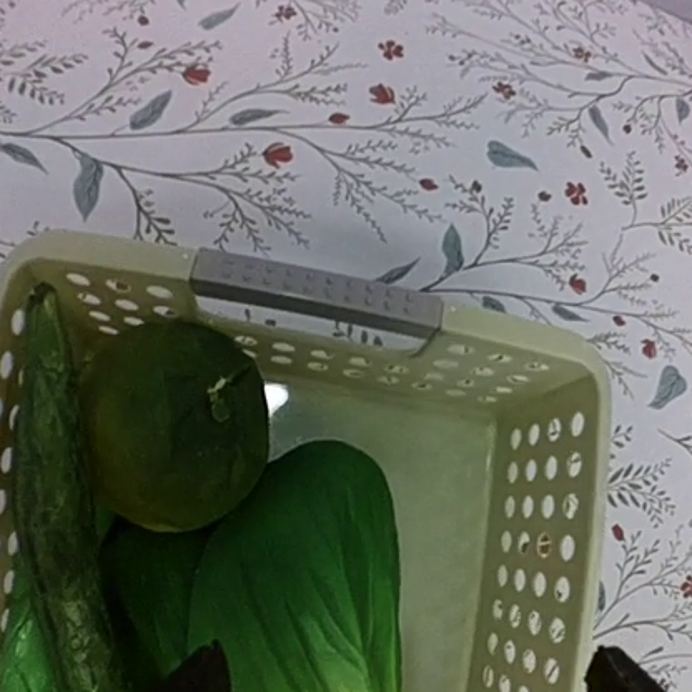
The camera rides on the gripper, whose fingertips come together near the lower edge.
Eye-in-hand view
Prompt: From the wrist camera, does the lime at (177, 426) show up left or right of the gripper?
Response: left

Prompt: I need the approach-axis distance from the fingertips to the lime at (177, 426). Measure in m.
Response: 0.087

